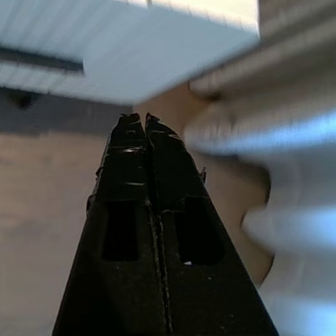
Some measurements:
Which sits further from the lens, point (285, 130) or point (216, 128)?
point (216, 128)
How far is point (85, 134) from where the picture was taken?
approximately 789 mm
Tell me the distance from the viewpoint to point (92, 150).
approximately 792 mm
Is it the case that point (70, 229) lies farther from the camera than point (254, 204)?
no
Camera-to-point (194, 91) range?
approximately 945 mm
what is distance between point (85, 134) and point (254, 204)
approximately 434 mm
